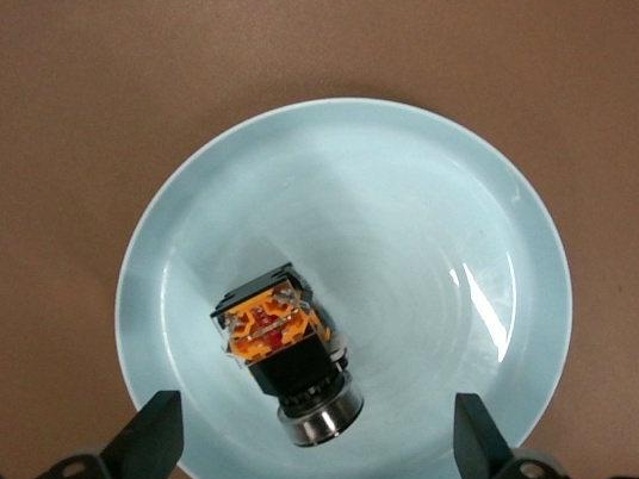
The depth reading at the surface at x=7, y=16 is 18.1cm.
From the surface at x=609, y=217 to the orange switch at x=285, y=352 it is 15.4cm.
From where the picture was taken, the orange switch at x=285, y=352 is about 17.8cm away.
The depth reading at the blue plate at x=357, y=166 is 18.9cm.
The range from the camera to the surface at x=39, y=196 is 19.5cm.
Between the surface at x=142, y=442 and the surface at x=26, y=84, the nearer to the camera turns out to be the surface at x=142, y=442.
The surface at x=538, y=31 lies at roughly 18.3cm from the camera.
